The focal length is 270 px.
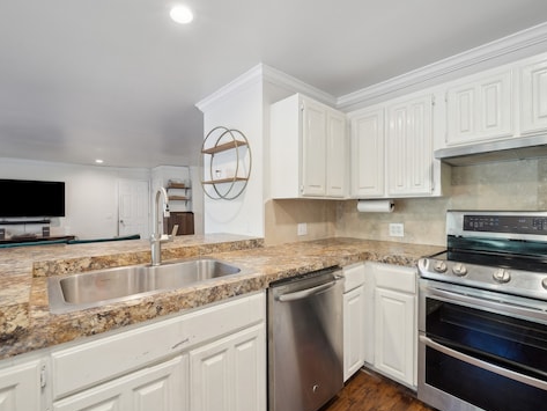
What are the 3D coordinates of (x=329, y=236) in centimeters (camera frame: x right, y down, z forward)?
(56, 32, 282)

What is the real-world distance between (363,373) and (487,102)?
200 cm

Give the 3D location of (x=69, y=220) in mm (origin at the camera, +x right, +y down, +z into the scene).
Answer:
(-4811, 358, 6097)

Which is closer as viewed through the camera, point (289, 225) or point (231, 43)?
point (231, 43)

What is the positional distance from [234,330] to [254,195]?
4.02 ft

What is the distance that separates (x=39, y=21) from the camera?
1510mm

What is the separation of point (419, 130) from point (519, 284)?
1.16m

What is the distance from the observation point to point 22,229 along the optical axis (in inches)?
220

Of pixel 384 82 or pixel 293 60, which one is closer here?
pixel 293 60

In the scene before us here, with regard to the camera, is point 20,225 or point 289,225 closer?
point 289,225

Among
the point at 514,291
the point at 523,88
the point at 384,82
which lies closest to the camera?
the point at 514,291

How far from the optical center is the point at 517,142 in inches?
62.9

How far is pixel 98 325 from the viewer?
826 mm

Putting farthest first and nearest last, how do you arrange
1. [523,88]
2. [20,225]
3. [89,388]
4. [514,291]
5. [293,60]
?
1. [20,225]
2. [293,60]
3. [523,88]
4. [514,291]
5. [89,388]

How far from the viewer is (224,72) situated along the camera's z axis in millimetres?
2194

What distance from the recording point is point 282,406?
137 cm

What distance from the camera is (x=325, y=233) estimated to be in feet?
9.10

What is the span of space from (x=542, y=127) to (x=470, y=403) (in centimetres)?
156

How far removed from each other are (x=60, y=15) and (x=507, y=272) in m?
2.73

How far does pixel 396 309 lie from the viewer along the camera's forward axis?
1843 millimetres

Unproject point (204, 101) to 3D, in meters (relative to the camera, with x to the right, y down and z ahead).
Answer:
(-0.71, -1.05, 2.71)

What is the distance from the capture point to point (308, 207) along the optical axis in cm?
259

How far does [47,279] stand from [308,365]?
1389 mm
